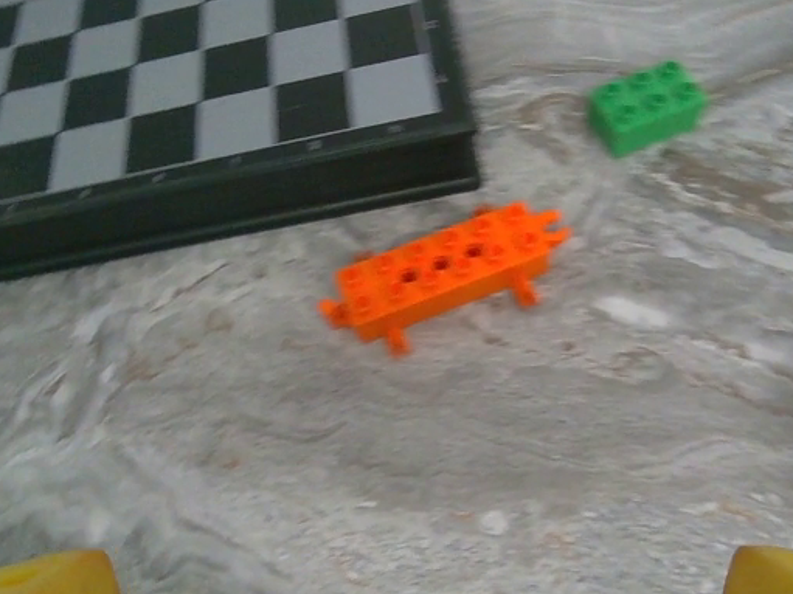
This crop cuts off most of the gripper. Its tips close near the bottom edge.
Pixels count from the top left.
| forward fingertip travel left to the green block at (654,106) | 25.3 centimeters. |
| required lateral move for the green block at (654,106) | Right. |
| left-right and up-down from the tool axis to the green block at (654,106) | Right by 11.6 centimeters / up by 5.5 centimeters. |
